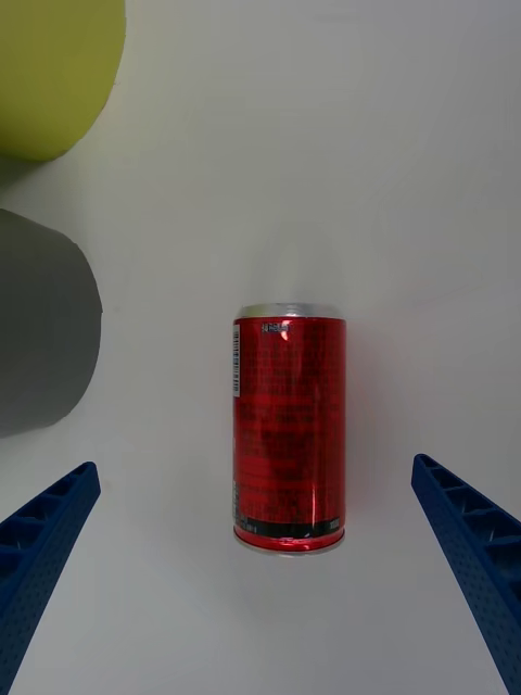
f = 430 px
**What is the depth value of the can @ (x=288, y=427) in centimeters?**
I'd say 17.4 centimetres.

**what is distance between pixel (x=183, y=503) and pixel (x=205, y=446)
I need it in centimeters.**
About 4.0 centimetres, straight-line.

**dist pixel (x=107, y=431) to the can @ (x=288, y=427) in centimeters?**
I get 16.8 centimetres.

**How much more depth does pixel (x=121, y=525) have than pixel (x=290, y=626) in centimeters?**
6.3 centimetres behind.

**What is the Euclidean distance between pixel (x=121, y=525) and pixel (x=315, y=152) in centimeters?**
Estimated: 26.1 centimetres.

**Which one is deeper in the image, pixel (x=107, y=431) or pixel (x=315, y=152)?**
Pixel (x=107, y=431), by depth.

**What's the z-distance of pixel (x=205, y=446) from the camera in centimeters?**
Pixel (x=205, y=446) sits about 25.2 centimetres away.

